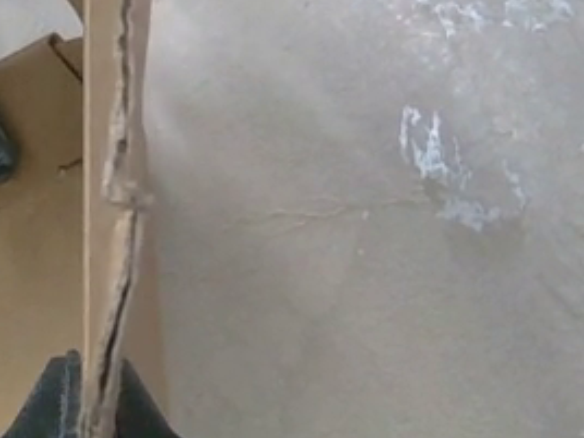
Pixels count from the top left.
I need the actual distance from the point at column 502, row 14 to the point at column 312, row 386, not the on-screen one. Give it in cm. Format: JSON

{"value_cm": 13}

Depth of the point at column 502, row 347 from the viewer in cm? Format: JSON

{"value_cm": 29}

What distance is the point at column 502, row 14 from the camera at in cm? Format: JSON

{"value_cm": 32}

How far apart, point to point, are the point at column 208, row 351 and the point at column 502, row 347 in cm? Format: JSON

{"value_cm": 9}

